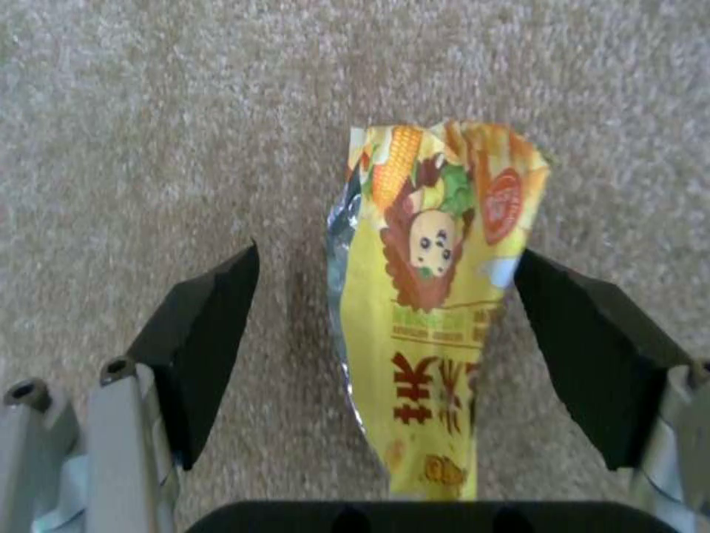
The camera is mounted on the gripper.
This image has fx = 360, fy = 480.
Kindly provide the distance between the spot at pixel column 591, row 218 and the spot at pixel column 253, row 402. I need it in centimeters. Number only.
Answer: 14.2
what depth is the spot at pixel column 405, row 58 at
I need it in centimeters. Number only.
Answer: 15.4
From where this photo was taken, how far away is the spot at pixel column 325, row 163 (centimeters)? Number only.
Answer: 15.1
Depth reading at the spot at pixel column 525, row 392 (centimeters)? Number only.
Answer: 13.2
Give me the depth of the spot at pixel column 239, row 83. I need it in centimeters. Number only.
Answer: 16.3
